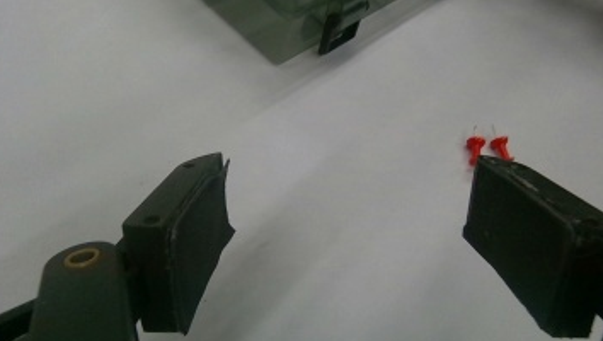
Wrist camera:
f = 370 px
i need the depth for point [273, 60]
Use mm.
It's 191mm away.
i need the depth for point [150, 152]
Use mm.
It's 150mm away.
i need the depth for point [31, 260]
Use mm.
It's 122mm away.
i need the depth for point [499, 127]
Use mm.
It's 205mm away.
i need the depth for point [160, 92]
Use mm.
It's 166mm away.
